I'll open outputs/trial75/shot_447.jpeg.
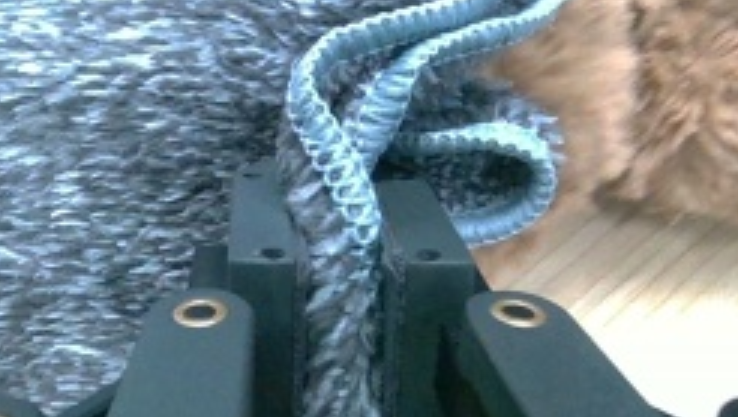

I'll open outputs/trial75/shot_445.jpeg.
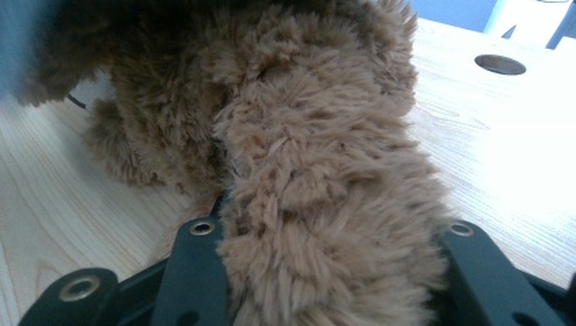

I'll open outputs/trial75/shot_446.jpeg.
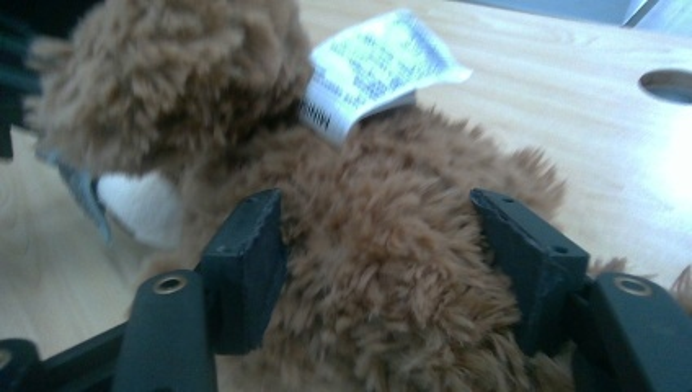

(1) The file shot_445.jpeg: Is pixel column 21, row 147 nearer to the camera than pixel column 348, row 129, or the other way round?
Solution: pixel column 348, row 129
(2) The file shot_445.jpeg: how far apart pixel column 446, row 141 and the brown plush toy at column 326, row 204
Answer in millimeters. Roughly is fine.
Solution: about 187 mm
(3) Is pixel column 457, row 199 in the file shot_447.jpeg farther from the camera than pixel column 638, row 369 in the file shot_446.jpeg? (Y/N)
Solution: Y
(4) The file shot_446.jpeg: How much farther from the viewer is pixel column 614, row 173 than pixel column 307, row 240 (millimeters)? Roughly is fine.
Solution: about 136 mm
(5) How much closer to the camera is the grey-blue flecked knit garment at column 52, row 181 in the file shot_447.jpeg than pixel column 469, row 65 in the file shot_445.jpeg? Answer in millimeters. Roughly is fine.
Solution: 193 mm
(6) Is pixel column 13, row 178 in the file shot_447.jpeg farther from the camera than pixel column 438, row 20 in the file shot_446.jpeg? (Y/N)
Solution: N
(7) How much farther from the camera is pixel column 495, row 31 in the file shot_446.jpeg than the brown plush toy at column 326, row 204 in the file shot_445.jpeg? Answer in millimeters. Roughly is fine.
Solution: 300 mm
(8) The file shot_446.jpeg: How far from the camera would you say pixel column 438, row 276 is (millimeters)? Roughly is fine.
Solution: about 82 mm
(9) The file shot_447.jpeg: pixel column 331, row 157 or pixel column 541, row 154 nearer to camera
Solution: pixel column 331, row 157
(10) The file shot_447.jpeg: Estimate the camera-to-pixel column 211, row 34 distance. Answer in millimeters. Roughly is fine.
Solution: about 116 mm
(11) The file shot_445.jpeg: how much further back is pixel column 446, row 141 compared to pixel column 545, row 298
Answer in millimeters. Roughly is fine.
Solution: about 157 mm
